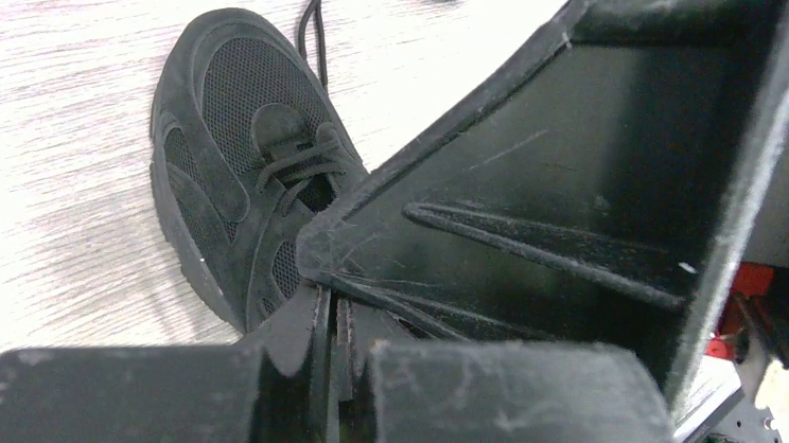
Question: For the shoe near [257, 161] to come late in a sideways sweep across the picture, which side should the sweep start on, right or left?
A. left
B. right
Answer: B

Question: Which side edge, left or right, could the shoe reach with the shorter sideways trip?
A. left
B. right
Answer: A

